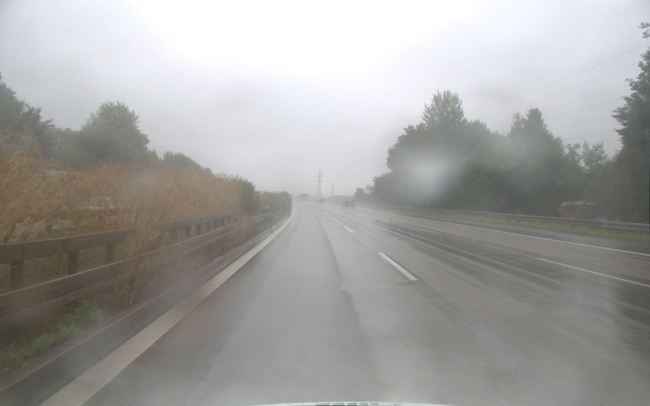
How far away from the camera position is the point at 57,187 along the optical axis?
6.69 m

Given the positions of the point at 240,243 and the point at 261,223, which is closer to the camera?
the point at 240,243

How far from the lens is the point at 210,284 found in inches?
391

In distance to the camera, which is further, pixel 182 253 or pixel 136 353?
pixel 182 253

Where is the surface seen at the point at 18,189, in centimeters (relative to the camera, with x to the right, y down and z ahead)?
(-353, -11, 618)

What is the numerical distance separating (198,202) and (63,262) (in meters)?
6.00

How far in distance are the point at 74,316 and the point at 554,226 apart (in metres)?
31.9

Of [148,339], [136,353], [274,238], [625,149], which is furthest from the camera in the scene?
[625,149]

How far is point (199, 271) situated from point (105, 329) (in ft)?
15.8

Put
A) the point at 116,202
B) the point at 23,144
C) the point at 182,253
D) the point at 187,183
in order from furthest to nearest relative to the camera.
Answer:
the point at 187,183, the point at 116,202, the point at 182,253, the point at 23,144

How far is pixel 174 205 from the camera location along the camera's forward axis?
1230 centimetres

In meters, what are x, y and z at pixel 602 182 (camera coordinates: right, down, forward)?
(20.94, -1.26, 42.01)

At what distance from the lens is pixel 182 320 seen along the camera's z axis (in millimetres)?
7020

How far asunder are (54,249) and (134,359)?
1.86 m

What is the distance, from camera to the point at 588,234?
92.1 feet

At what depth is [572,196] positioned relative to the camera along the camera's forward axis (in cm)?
7404

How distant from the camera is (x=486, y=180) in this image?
5901 cm

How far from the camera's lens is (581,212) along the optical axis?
42.9 m

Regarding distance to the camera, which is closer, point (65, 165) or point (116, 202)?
point (65, 165)

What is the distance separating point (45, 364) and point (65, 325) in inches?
41.1

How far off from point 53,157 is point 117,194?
19.1 ft

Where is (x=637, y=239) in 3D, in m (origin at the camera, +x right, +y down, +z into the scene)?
(13.51, 1.66, 24.02)

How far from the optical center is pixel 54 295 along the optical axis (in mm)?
6059
